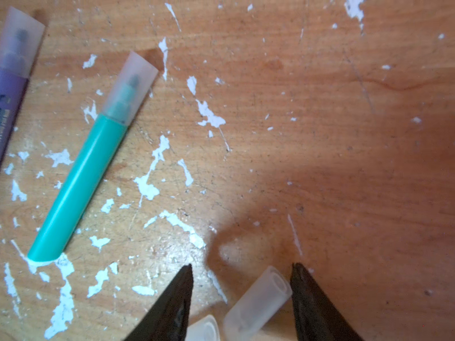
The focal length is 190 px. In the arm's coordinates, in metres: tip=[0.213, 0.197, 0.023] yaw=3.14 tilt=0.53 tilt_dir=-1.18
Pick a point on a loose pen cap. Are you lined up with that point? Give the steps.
Loose pen cap: pixel (256, 301)
Spot straight below the gripper: (244, 264)
Gap right in the picture ≈ 0.007 m
Gap up in the picture ≈ -0.016 m
Picture right, in the arm's axes = (cos(yaw), sin(yaw)) = (cos(3.14), sin(3.14)) = (-1.000, 0.002)
Picture up, in the arm's axes = (-sin(yaw), cos(yaw)) = (-0.002, -1.000)
Move = gap right * picture right + gap up * picture up = 0.007 * (-1.000, 0.002) + (-0.016) * (-0.002, -1.000) = (-0.007, 0.016) m
Target = tip + move = (0.213, 0.197) + (-0.007, 0.016) = (0.206, 0.213) m
Distance to move = sqrt((-0.007)^2 + 0.016^2) = 0.017 m
Lined up (within 0.02 m)? 0.017 < 0.02, so yes
